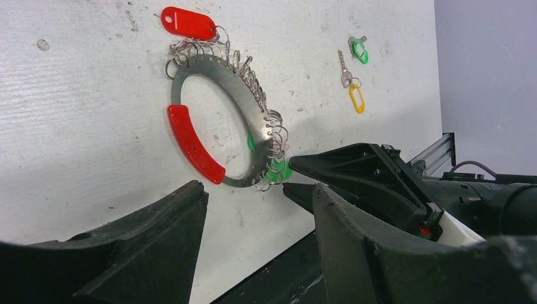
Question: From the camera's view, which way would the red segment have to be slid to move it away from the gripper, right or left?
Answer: left

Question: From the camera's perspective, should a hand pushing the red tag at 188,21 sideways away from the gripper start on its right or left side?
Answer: right

